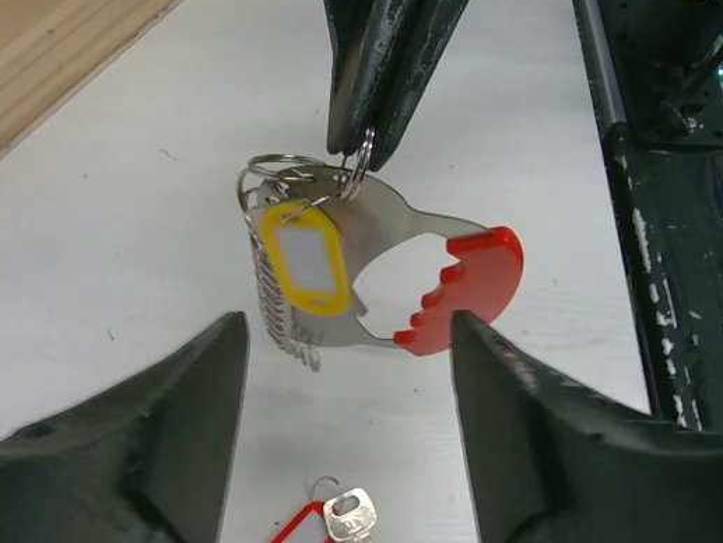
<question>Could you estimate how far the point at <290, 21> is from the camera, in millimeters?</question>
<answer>449mm</answer>
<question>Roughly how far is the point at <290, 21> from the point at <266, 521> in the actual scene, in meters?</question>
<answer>0.378m</answer>
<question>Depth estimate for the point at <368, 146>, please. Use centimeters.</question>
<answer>11.9cm</answer>
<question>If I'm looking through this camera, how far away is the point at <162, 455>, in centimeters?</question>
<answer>8.3cm</answer>
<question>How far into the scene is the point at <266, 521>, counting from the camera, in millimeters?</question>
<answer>270mm</answer>
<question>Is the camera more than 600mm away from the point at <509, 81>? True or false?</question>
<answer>False</answer>
